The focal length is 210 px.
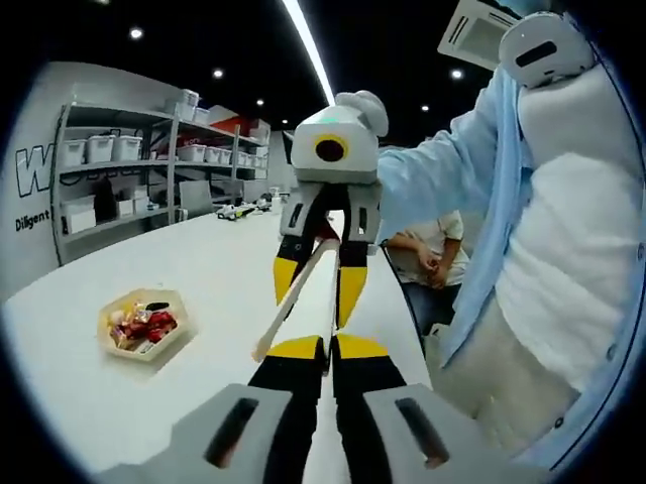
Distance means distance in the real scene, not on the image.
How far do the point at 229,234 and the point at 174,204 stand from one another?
6.204ft

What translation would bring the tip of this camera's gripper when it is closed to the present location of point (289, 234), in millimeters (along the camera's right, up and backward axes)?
(-31, 56, -63)

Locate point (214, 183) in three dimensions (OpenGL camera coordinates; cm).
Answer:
(-204.5, 105.5, -338.9)

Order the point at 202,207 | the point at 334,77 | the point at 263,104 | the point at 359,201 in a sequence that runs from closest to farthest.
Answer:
the point at 359,201
the point at 202,207
the point at 334,77
the point at 263,104

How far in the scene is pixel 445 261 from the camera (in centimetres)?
79.5

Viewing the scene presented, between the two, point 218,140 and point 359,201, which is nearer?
point 359,201

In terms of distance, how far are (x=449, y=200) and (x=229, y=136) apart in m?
3.822

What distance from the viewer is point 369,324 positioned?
0.386 metres

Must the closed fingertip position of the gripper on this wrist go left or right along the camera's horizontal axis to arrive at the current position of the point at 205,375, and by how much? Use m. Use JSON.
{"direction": "left", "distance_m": 0.168}

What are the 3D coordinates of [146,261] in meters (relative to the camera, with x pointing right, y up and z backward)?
(-0.613, -0.070, -0.529)

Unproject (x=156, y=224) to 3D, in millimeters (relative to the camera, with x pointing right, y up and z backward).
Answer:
(-2258, 223, -2160)

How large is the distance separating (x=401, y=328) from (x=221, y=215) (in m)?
1.236

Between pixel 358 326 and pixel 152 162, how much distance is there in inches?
99.11

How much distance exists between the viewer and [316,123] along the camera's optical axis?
14.9cm

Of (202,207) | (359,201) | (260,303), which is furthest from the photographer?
(202,207)

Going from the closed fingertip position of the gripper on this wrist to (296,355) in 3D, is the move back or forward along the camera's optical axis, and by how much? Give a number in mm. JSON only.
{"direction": "back", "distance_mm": 40}

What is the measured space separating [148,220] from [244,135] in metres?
3.042

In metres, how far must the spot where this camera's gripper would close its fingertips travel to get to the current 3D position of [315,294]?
0.369

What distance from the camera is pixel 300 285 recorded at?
0.168 m

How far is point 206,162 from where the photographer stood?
2.654 m

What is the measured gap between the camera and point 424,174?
28.1 centimetres

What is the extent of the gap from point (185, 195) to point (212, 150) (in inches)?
41.85

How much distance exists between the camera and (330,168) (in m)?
0.177

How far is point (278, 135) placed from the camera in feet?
16.067

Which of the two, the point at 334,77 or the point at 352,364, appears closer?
the point at 352,364

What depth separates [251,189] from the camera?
12.117 ft

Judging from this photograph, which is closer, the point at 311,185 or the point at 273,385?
the point at 273,385
